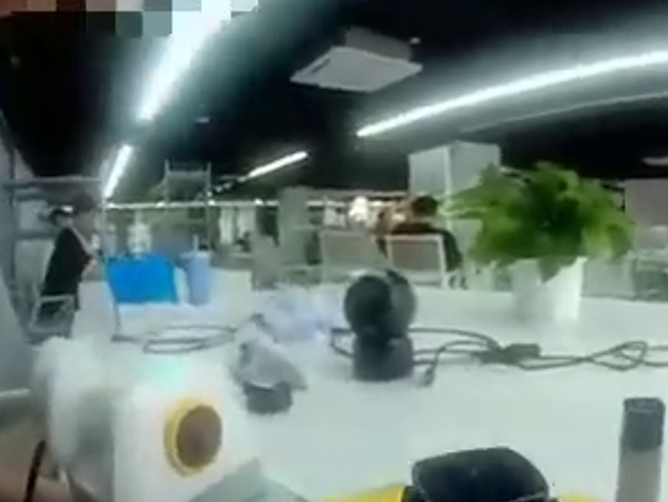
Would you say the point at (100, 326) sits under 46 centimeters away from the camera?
No.
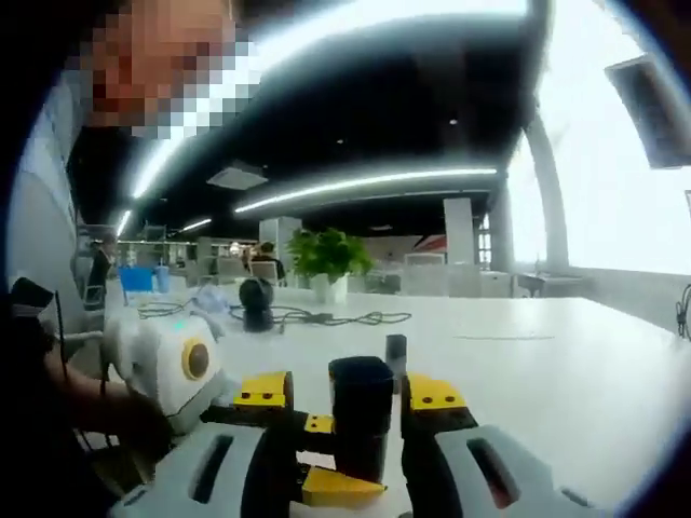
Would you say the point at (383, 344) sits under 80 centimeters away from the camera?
Yes.
